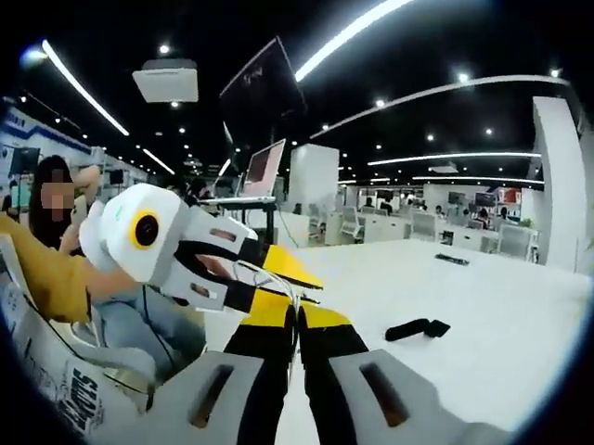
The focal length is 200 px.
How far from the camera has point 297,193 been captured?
5.130 metres

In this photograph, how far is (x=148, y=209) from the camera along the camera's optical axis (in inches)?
4.55

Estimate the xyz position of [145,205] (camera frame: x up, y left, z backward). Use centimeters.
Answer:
(1.1, 11.0, -11.3)

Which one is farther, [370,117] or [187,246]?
[370,117]

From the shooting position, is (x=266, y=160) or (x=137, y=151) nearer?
(x=266, y=160)

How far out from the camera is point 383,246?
2.815 ft

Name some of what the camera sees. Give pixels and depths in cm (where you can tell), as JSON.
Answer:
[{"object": "printed box", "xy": [56, 381]}, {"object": "laptop", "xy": [265, 167], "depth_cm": 81.9}, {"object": "black Velcro strap", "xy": [416, 328], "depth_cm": 19.5}, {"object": "cable", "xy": [295, 301]}, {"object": "white desktop", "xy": [483, 306]}, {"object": "yellow sleeve", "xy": [38, 279]}]

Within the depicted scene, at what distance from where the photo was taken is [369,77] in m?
2.153

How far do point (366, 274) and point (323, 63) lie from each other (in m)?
2.815

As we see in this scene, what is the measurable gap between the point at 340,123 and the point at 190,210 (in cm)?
424.5

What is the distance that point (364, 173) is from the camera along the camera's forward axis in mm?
5195

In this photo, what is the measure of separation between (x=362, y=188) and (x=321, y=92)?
3033mm

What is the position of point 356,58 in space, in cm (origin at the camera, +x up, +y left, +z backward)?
(212.3, -80.1, -181.9)

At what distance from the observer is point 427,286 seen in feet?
1.239

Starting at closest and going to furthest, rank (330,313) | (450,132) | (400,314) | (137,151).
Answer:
(330,313) < (400,314) < (450,132) < (137,151)

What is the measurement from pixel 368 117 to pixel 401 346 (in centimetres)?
415.9

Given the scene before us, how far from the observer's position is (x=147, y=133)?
362.0 centimetres

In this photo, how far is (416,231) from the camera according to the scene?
2243 millimetres
